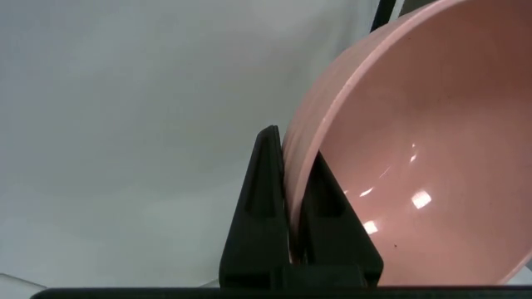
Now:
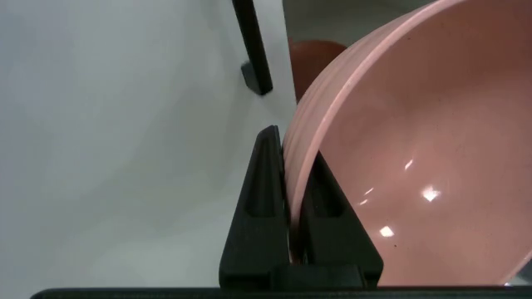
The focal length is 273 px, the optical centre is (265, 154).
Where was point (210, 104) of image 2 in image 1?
[304, 73]
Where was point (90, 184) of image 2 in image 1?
[190, 111]
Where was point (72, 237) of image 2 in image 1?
[153, 154]
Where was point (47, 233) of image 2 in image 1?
[139, 142]
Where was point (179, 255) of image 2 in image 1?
[213, 203]
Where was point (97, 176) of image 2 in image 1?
[198, 105]
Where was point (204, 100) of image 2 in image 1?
[302, 68]
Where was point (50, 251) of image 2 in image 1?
[132, 159]
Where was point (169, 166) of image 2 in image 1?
[249, 117]
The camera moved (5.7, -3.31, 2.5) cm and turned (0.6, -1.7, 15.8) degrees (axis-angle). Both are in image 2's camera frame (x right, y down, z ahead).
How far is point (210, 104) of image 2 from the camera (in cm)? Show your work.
Match in image 1: (304, 73)
Lens distortion: small
Corrected for the turn = (304, 73) rotated by (-0.6, 1.7, -15.8) degrees = (289, 67)
Parallax in x = 289 − 210 = 79 px
Pixels from centre = 289 − 265 = 24 px
Depth = (focal length × move right − pixels from centre × move ahead) / parallax = (273 × 5.7 − 24 × 2.5) / 79 = (1556.1 − 60) / 79 = 1496.1 / 79 = 18.9 cm
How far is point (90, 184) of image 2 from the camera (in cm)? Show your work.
Match in image 1: (190, 111)
Lens distortion: small
Corrected for the turn = (190, 111) rotated by (-0.6, 1.7, -15.8) degrees = (190, 135)
Parallax in x = 190 − 90 = 100 px
Pixels from centre = 190 − 265 = -75 px
Depth = (focal length × move right − pixels from centre × move ahead) / parallax = (273 × 5.7 − (-75) × 2.5) / 100 = (1556.1 − (-187.5)) / 100 = 1743.6 / 100 = 17.4 cm
